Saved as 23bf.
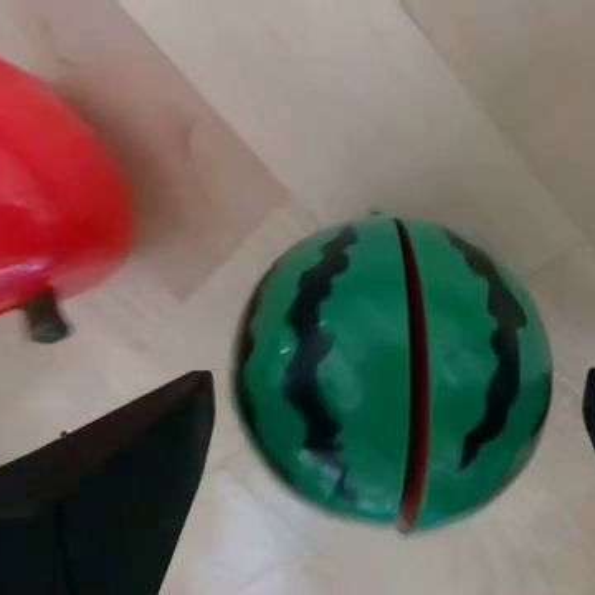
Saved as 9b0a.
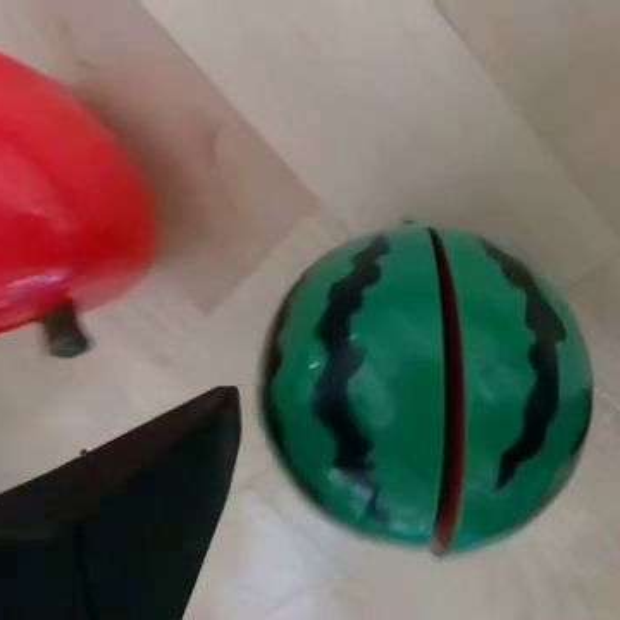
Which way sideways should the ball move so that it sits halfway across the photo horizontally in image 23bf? left
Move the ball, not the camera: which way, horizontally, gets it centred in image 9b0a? left
